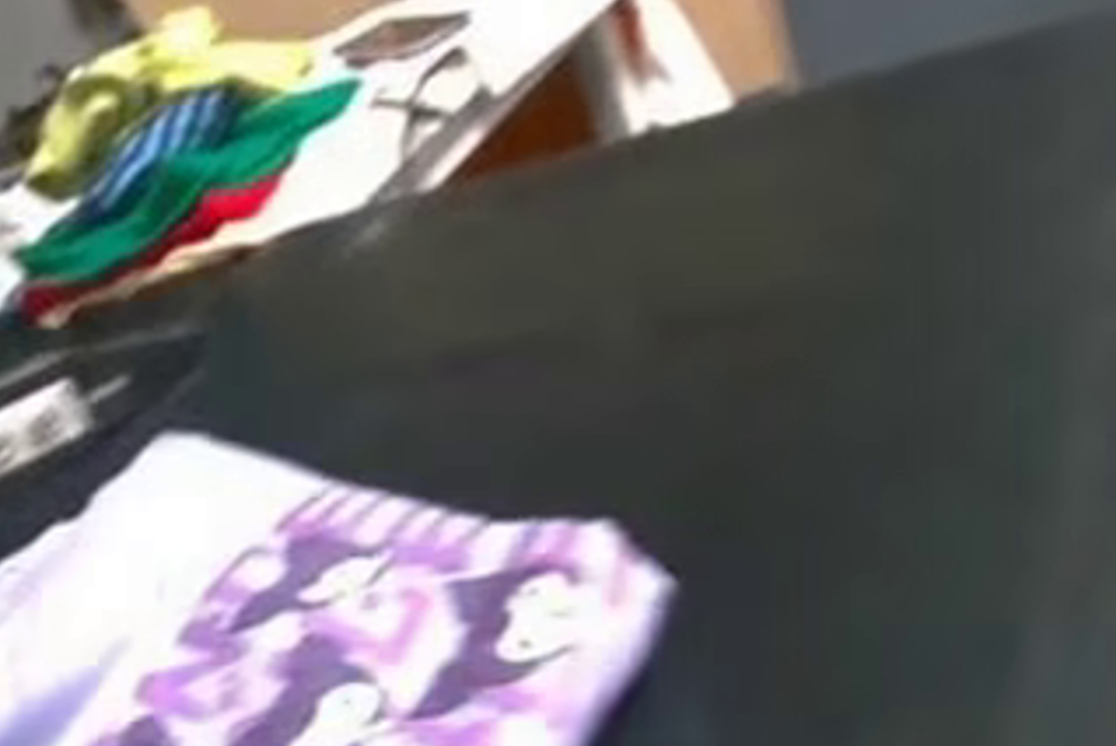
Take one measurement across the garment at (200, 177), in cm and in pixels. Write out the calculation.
Real span ≈ 31.4 cm
Edges: (32, 279), (356, 84)
Span in pixels = √((356 − 32)² + (279 − 84)²) = 378 px
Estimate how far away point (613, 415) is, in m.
0.41
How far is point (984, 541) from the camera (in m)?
0.28
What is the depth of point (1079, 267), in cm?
34.7
